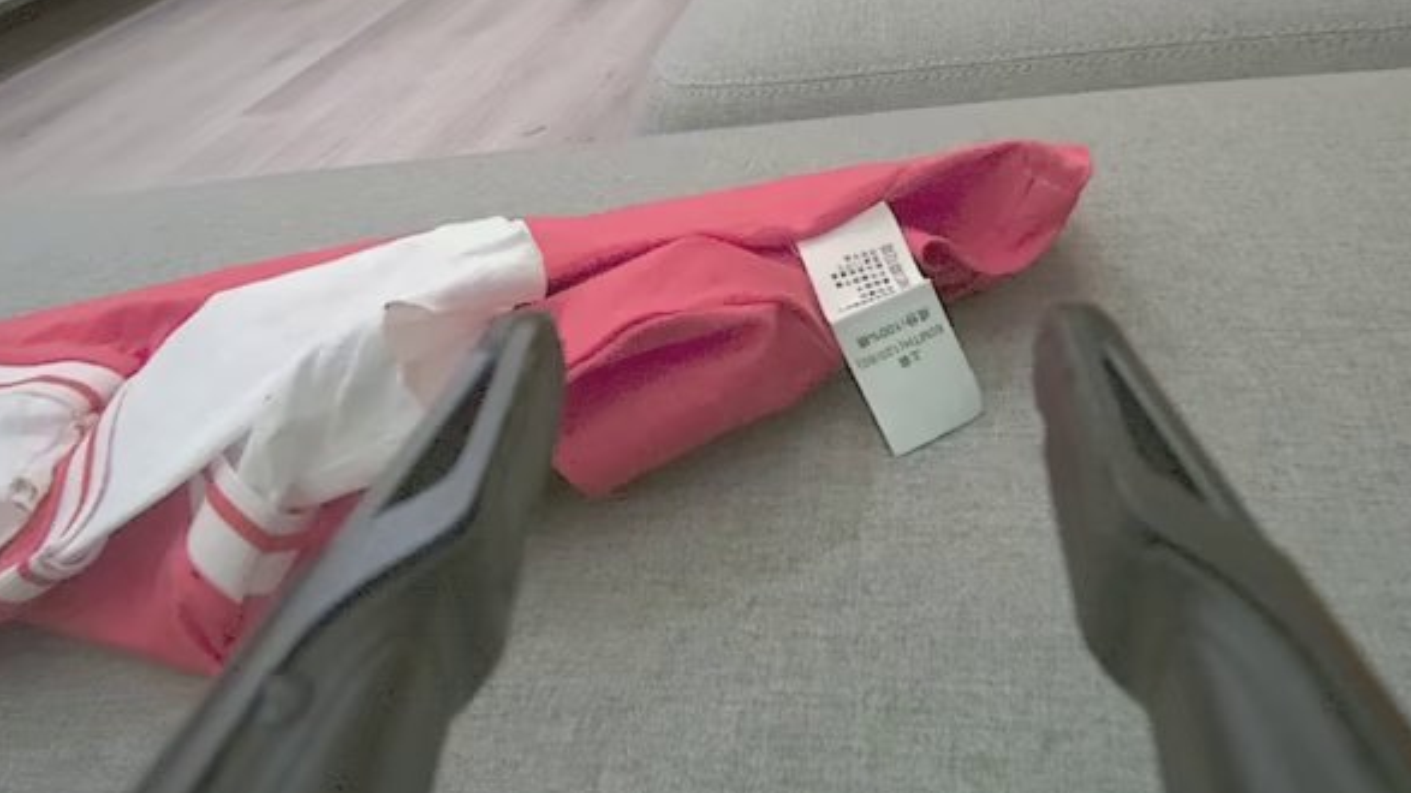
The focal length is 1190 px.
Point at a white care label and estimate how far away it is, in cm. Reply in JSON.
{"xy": [883, 308], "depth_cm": 27.1}
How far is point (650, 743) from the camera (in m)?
0.21
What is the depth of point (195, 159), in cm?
170.4
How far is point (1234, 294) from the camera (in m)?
0.30
